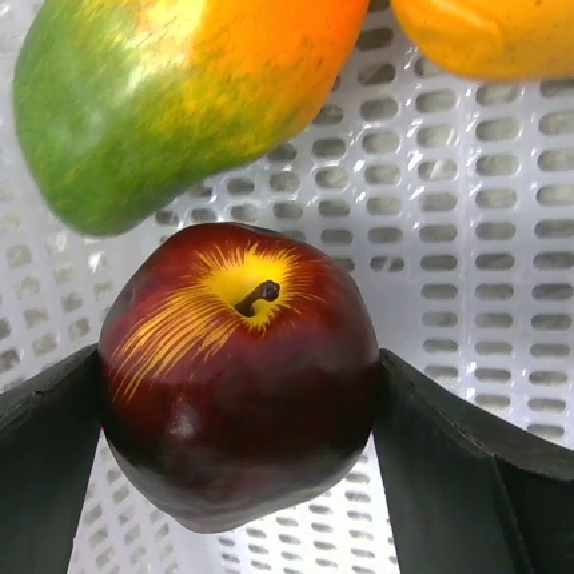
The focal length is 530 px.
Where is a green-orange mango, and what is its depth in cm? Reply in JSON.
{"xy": [178, 86], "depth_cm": 11.3}
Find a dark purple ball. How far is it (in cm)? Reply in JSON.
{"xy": [238, 379], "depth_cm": 11.0}
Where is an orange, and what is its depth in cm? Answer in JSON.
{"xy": [537, 26], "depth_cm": 9.3}
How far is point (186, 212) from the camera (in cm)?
19.0
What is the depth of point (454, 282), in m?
0.162
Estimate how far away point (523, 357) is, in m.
0.162
